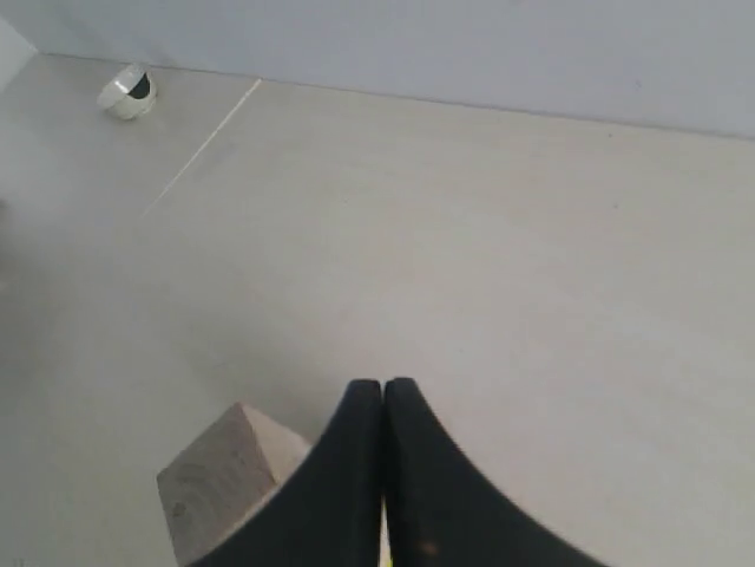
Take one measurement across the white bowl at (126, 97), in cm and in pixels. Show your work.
Actual size ~ 10.1 cm
Opposite edges: (111, 113), (151, 76)
Size in pixels = sqrt((151 - 111)**2 + (113 - 76)**2) = 54 px
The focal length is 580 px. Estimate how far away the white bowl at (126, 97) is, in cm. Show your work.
Distance = focal length * actual size / size in pixels = 580 * 10.1 / 54 = 108.5 cm
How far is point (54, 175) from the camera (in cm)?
116.5
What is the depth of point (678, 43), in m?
0.392
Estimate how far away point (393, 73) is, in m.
0.659
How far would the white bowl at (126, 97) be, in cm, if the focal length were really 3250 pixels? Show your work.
Distance = focal length * actual size / size in pixels = 3250 * 10.1 / 54 = 607.9 cm
